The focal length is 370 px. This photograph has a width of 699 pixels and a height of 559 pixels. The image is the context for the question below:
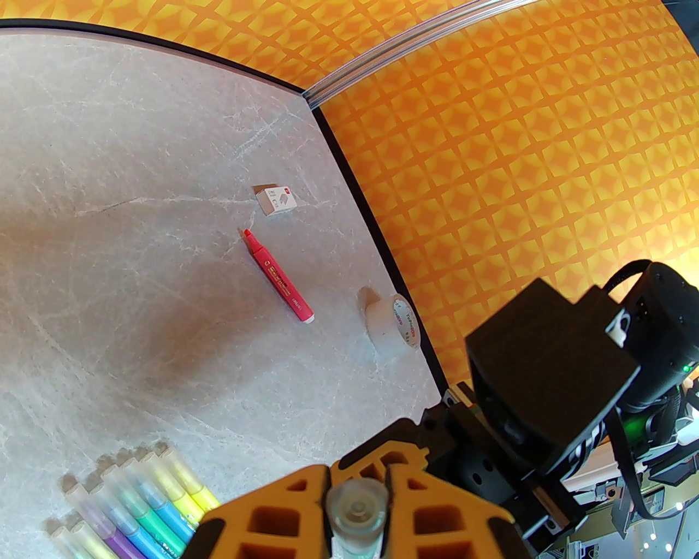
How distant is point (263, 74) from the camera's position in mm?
568

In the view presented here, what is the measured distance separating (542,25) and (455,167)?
396 mm

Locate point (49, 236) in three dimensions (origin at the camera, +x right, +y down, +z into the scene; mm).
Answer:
(-211, -41, 187)

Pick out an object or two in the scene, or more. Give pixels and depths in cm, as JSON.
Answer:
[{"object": "red marker", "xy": [278, 275], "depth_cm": 38.2}, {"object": "small white box", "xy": [277, 199], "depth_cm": 42.5}]

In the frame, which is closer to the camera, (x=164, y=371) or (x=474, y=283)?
(x=164, y=371)

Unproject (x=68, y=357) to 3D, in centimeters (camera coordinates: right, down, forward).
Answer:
(-18.0, 4.1, 18.0)

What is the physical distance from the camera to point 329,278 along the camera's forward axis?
49.2 cm

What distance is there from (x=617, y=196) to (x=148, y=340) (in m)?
0.770

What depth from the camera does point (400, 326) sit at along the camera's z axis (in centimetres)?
52.7

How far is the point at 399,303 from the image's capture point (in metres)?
0.554

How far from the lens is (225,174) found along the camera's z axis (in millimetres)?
381

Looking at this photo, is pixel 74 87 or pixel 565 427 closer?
pixel 565 427

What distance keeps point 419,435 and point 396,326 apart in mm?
364

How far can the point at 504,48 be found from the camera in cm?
55.0

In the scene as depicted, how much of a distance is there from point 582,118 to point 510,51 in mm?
195

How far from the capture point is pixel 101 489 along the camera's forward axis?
157 millimetres

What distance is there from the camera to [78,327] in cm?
19.4

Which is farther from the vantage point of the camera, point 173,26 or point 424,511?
point 173,26
